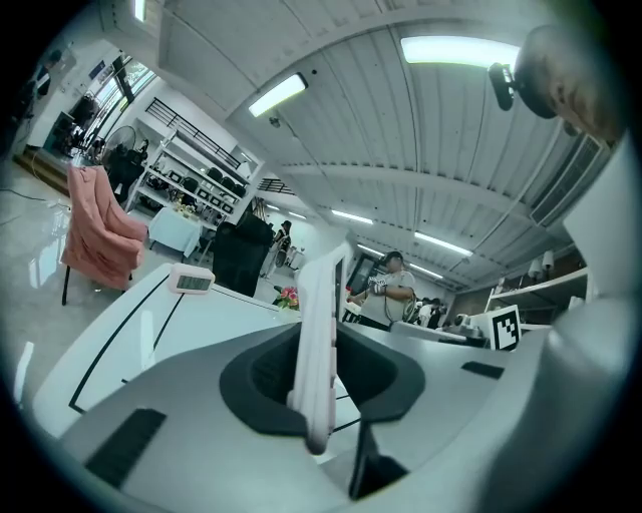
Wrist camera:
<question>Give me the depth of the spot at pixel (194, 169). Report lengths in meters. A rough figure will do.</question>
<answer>approx. 2.09 meters</answer>
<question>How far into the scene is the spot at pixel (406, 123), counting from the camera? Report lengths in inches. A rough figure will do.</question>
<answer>approx. 51 inches</answer>
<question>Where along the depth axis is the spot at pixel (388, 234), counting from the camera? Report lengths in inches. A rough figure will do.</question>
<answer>approx. 171 inches</answer>
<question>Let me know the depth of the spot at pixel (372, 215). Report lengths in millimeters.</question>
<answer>approx. 4030 millimeters</answer>
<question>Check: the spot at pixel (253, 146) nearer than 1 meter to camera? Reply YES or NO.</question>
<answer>NO</answer>
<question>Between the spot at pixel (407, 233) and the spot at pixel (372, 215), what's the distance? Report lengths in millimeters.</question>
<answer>approx. 1076 millimeters</answer>
